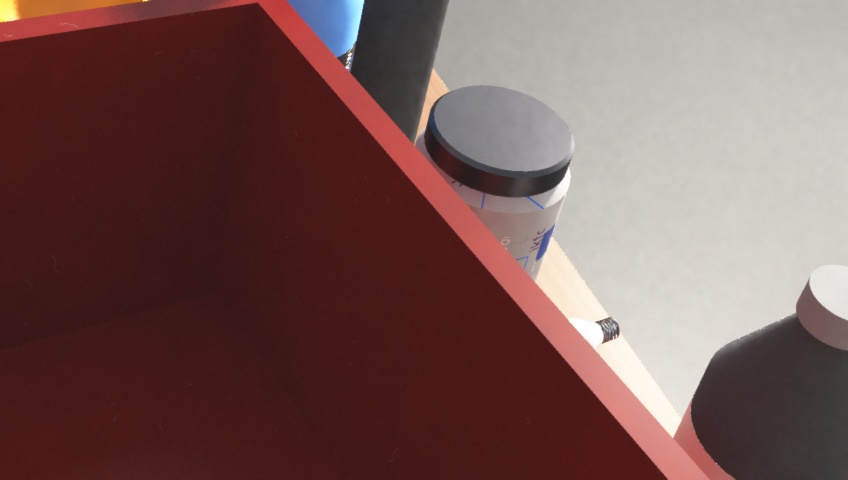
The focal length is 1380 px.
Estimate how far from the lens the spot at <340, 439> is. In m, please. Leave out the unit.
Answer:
0.60
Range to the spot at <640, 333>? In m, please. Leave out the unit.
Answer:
1.96
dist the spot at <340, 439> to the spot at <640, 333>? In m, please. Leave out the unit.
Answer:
1.40
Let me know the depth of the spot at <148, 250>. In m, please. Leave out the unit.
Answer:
0.63
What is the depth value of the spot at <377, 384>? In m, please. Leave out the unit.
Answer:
0.56
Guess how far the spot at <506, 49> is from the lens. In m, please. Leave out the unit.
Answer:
2.46
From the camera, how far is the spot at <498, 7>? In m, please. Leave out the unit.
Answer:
2.56
